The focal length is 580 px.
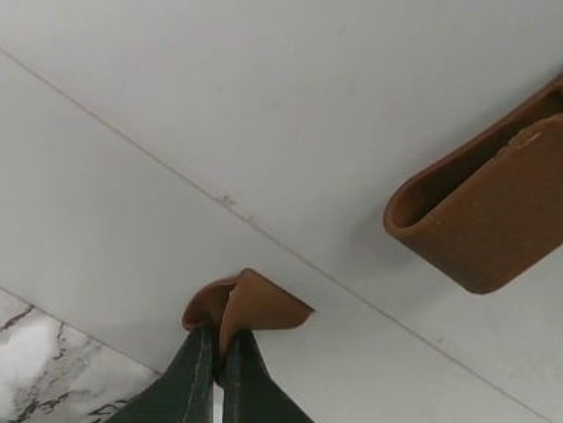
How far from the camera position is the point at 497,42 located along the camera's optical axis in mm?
81

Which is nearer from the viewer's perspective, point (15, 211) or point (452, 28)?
point (452, 28)

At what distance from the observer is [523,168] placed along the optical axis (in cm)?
8.4

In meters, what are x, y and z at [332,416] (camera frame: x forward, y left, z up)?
(0.169, -0.015, -0.061)

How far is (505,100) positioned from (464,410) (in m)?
0.099

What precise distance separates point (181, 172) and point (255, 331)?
1.96 inches

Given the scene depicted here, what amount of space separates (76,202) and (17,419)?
0.062 metres

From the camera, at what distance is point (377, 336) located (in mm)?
138

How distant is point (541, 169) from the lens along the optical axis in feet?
0.275

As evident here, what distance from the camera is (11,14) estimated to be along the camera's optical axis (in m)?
0.093

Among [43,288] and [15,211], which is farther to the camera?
[43,288]

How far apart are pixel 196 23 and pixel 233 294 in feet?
0.205

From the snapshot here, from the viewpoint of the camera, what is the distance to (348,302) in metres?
0.130

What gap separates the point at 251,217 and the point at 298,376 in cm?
6.1

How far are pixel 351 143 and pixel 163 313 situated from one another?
7.5 centimetres

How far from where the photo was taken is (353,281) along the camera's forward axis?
12.4 centimetres

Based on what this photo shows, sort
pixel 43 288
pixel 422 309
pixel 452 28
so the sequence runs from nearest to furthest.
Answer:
pixel 452 28 < pixel 422 309 < pixel 43 288

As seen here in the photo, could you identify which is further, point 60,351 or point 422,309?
point 60,351

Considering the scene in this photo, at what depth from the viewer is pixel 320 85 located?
91mm

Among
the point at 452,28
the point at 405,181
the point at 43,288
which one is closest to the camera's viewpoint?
the point at 452,28

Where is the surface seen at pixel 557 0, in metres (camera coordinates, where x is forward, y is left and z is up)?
(0.076, -0.034, 0.026)

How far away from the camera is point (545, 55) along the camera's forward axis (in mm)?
81

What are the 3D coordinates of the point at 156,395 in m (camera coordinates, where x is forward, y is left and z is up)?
(0.095, 0.021, -0.031)
